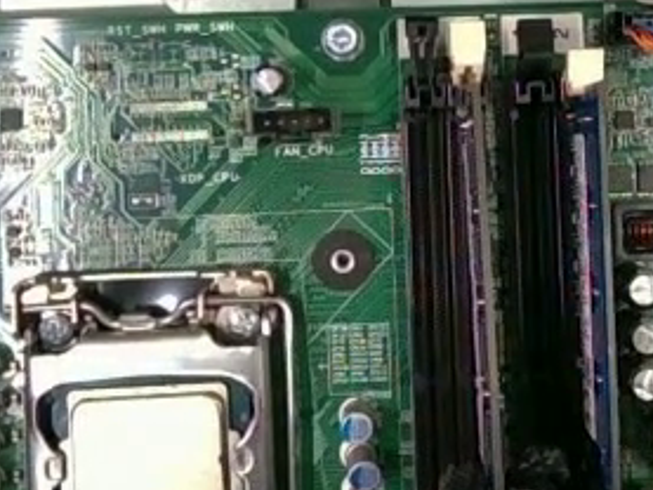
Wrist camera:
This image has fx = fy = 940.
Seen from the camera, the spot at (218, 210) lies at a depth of 18.8 cm.
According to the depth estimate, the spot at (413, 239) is 17.8 cm from the camera.
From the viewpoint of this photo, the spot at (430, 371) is 17.4 cm away.
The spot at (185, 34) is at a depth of 18.5 cm.
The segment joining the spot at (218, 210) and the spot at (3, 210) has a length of 4.2 cm.
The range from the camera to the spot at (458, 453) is 17.2 cm.
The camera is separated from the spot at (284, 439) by 18.9 cm.
